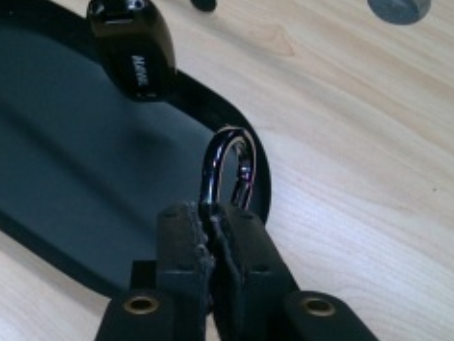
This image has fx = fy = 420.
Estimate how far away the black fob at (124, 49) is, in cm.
20.7
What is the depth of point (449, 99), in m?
0.307
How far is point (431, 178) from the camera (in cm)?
29.4
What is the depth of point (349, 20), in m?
0.322
